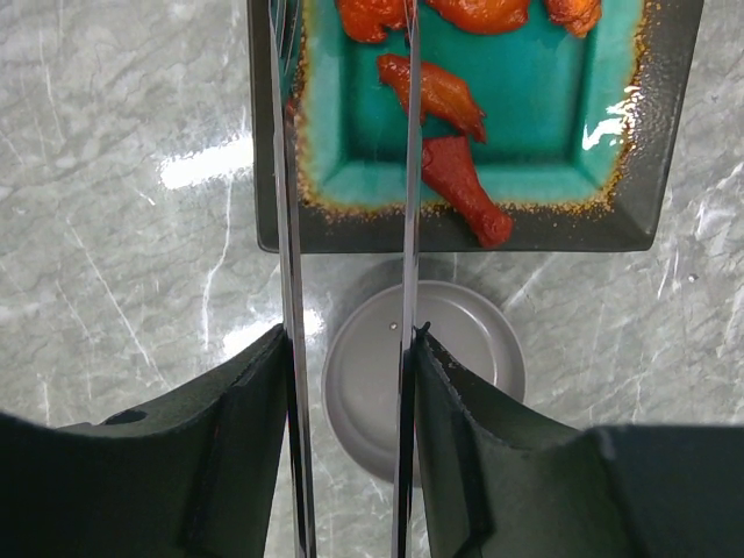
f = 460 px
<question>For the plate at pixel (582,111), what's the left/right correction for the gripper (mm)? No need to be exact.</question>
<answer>Best guess: 112 millimetres right.</answer>
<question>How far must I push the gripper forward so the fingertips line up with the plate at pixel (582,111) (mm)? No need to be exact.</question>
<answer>Something like 134 millimetres.</answer>
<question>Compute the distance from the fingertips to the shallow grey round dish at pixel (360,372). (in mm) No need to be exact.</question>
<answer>The gap is 113 millimetres.</answer>
